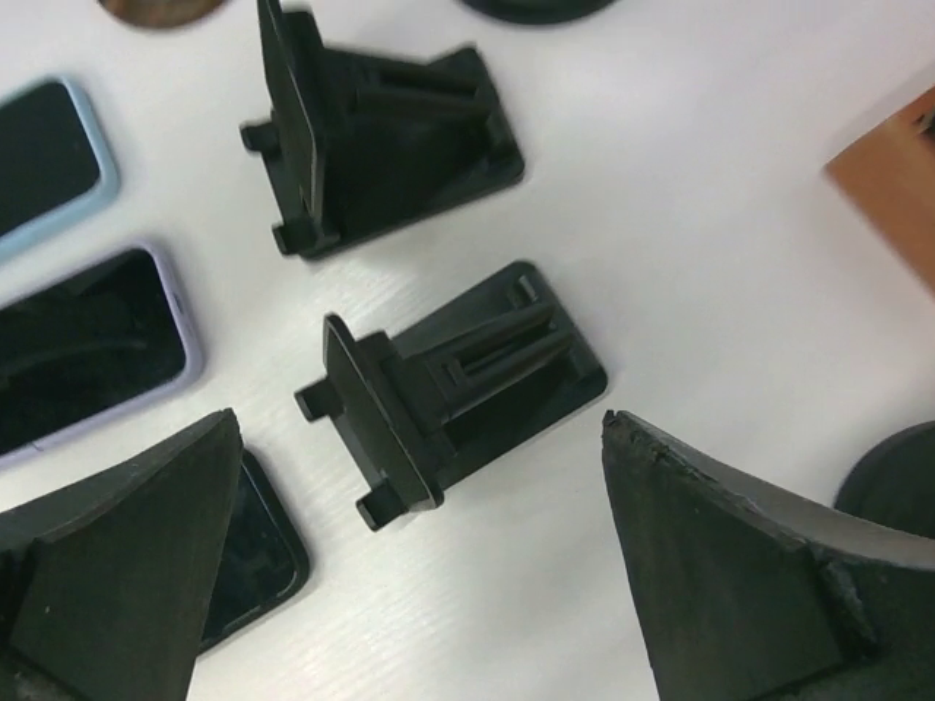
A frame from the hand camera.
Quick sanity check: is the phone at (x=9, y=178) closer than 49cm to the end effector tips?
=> yep
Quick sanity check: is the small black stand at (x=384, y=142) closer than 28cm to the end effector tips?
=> yep
